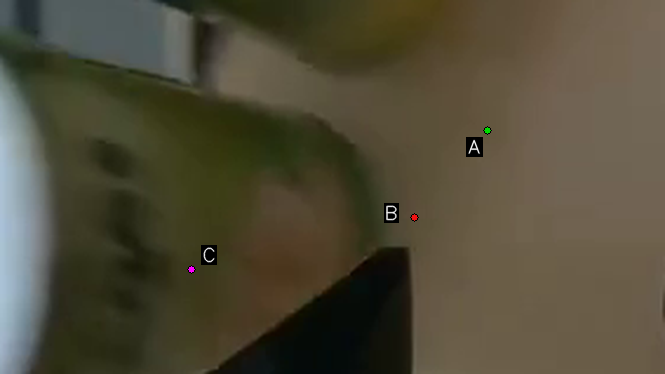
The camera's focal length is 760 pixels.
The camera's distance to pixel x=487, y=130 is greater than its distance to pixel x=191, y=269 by 0.042 m.
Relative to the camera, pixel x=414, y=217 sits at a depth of 0.171 m.
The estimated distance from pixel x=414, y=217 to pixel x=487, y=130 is 0.026 m.
